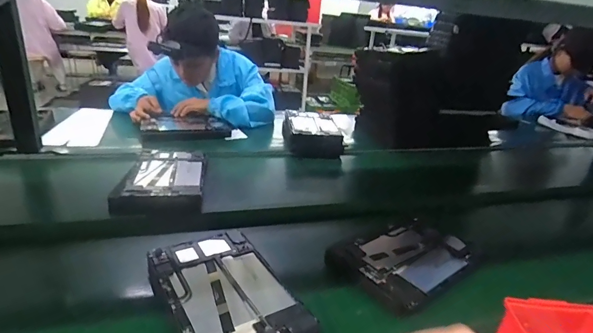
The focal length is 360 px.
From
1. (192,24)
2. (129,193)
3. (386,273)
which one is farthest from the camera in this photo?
(192,24)

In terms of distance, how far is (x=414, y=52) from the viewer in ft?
3.474

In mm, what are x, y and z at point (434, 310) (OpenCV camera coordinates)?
(187, 196, 496)

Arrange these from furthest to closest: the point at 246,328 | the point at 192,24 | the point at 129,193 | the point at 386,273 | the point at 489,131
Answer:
the point at 489,131
the point at 192,24
the point at 129,193
the point at 386,273
the point at 246,328

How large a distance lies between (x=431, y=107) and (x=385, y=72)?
7.36 inches

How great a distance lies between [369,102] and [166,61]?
0.696 m

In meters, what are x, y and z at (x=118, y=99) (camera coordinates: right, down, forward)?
(-0.575, -0.217, 1.177)

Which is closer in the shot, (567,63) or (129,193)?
(129,193)

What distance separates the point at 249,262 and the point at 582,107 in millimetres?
1615

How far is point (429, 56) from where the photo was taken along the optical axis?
1.083 metres

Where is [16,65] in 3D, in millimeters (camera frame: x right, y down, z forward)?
(-593, -214, 774)

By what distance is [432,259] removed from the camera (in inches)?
23.45

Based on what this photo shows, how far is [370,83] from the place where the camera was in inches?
45.82

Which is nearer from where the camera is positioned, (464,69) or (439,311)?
(439,311)

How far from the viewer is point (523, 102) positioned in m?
1.523

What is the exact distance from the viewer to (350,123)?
1271 millimetres

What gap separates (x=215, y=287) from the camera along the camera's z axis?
0.496 metres

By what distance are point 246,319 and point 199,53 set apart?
876mm

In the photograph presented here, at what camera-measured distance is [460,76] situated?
1.106 m

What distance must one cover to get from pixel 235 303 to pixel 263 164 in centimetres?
67.4

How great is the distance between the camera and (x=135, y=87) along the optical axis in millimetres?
1224

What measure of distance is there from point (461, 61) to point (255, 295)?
0.937m
